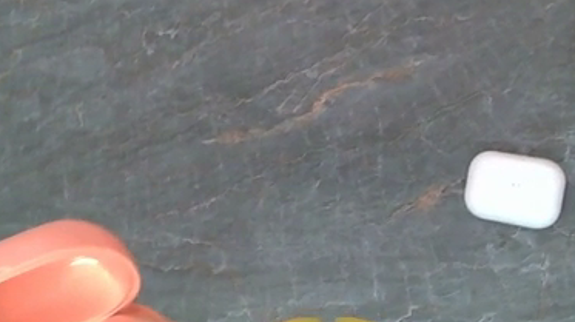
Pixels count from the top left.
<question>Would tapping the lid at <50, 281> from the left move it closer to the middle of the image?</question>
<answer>yes</answer>
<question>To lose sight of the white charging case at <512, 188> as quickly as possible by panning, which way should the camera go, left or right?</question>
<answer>left</answer>
